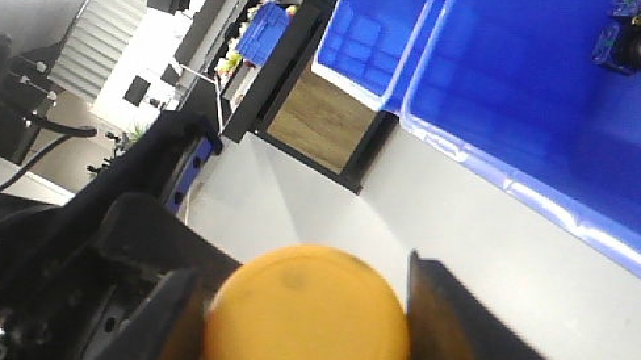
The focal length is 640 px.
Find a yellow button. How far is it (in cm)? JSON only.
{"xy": [306, 346], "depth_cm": 10.6}
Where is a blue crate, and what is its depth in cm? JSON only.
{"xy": [508, 93], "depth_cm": 57.0}
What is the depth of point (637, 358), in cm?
95.4
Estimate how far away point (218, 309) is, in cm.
11.1
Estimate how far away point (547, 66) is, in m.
0.571
